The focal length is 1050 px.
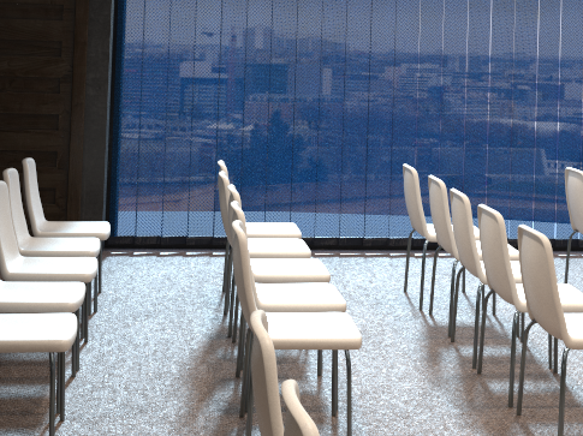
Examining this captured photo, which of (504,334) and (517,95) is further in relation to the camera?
(517,95)

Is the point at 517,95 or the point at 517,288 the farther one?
the point at 517,95

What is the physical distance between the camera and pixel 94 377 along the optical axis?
5.46 meters

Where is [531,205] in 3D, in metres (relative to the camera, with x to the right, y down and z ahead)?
(2.03, -0.10, 8.94)

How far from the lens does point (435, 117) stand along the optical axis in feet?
28.7

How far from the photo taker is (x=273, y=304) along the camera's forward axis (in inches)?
197

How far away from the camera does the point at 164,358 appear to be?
5798mm

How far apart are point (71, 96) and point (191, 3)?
1.20 meters

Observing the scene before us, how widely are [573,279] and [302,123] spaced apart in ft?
8.00

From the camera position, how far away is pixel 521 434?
15.8 feet

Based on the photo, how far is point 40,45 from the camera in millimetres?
8120

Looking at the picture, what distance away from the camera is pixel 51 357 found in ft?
14.2

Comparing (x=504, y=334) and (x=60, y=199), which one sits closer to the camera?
(x=504, y=334)

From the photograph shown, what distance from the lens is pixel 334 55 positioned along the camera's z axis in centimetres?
856

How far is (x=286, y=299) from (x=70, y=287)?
3.41 feet

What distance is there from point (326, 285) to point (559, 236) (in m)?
4.14

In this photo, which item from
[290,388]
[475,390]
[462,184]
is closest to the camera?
[290,388]

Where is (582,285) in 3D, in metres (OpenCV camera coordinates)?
(2.12, 0.48, 7.81)

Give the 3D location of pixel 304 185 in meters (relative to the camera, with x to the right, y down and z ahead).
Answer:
(0.11, -0.27, 8.70)

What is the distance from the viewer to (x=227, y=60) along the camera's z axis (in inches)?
333

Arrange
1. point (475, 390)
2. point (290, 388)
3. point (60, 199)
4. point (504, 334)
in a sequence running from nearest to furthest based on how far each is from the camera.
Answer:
point (290, 388) → point (475, 390) → point (504, 334) → point (60, 199)

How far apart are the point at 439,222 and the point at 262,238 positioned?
1153 mm

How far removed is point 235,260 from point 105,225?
2673 mm
